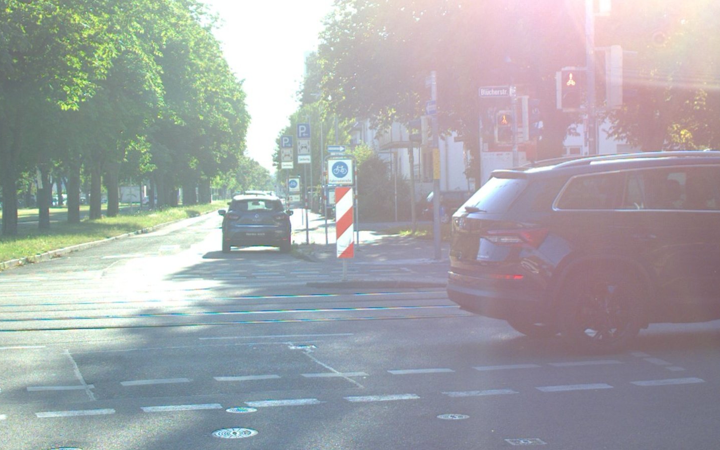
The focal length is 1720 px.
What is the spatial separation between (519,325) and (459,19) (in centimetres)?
3043

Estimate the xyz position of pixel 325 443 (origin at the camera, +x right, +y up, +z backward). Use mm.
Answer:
(-206, -1295, -10261)

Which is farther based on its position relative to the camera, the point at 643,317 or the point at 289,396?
the point at 643,317

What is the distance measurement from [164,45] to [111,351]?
58569 mm

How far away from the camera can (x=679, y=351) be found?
1472 cm

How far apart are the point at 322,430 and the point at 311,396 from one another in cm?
150

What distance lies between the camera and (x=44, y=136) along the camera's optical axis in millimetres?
66555

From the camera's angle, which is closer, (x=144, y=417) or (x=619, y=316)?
(x=144, y=417)

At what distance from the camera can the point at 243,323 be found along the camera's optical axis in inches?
708

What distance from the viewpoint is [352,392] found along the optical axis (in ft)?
41.0

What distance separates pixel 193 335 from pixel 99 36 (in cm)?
3845

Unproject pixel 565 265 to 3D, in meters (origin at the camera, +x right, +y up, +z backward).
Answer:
(1.69, -0.33, -14.22)

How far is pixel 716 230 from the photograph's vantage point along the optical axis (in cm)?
1441

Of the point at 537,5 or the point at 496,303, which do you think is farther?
the point at 537,5

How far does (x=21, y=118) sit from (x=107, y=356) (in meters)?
46.4

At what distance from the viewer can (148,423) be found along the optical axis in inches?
439

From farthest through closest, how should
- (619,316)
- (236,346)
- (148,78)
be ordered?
1. (148,78)
2. (236,346)
3. (619,316)

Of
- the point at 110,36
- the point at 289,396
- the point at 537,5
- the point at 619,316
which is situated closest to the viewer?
the point at 289,396

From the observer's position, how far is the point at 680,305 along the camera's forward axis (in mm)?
14348

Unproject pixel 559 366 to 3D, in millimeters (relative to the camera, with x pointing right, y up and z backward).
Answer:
(1612, -1136, -13905)

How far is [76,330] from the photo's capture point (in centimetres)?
1773

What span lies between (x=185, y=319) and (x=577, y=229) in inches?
233

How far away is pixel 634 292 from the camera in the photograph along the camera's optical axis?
14.4 metres
